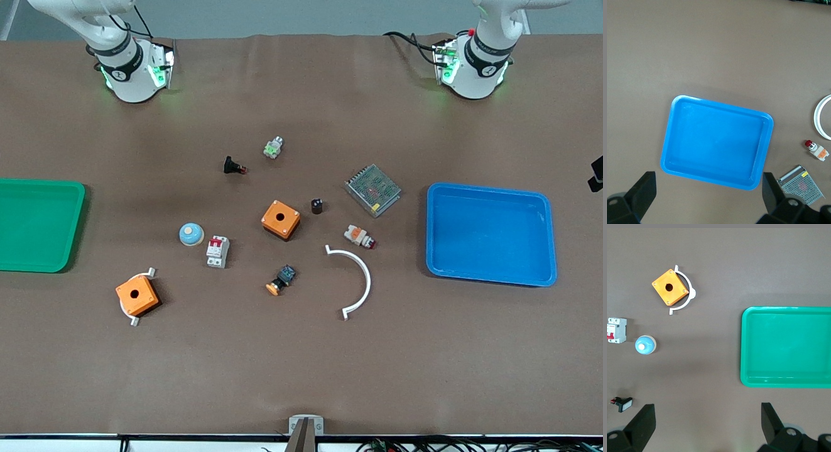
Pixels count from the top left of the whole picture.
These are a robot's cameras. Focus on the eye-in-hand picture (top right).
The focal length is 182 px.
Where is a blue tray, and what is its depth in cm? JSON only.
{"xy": [674, 105], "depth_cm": 57.7}
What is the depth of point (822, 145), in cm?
62.7
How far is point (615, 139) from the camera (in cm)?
60.8
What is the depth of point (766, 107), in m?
0.613
